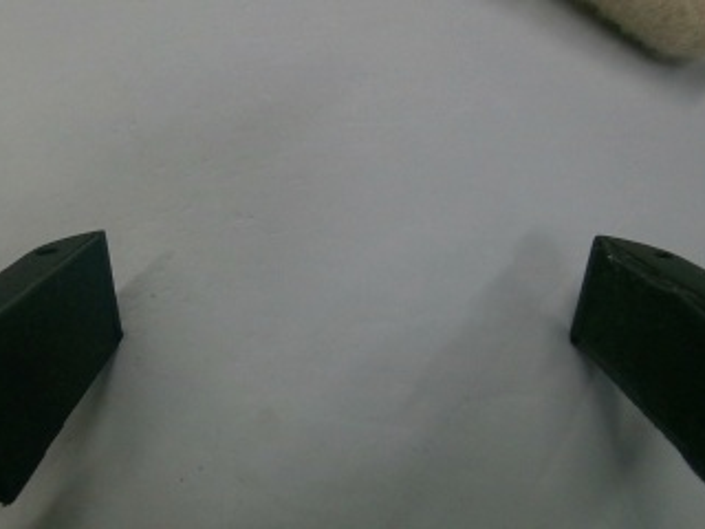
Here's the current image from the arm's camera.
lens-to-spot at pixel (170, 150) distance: 11.2 cm.
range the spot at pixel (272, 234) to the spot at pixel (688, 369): 7.6 cm.
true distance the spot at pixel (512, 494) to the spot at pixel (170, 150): 10.3 cm.
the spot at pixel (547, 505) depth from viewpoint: 8.8 cm.
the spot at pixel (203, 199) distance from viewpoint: 10.8 cm.
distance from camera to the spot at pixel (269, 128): 11.8 cm.
